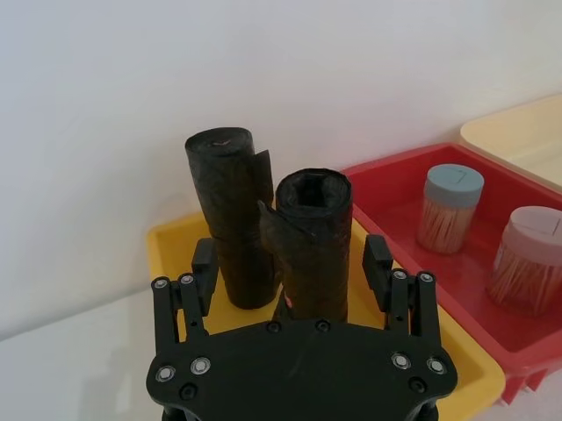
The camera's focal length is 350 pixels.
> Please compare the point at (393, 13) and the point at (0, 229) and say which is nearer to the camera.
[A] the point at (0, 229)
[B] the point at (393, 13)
A
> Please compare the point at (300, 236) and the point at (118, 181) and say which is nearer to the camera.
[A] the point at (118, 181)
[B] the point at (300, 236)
B
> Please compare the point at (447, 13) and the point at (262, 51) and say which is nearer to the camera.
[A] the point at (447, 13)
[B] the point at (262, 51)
B
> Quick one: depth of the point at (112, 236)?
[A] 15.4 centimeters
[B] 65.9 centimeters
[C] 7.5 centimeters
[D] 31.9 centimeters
D
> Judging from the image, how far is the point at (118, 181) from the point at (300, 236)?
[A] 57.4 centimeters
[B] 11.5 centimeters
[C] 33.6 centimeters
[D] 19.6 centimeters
D
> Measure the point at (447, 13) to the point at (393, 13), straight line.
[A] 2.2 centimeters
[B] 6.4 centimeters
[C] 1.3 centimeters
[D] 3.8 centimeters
B
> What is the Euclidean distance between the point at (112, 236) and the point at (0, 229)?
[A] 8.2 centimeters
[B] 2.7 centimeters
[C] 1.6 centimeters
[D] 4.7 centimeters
A
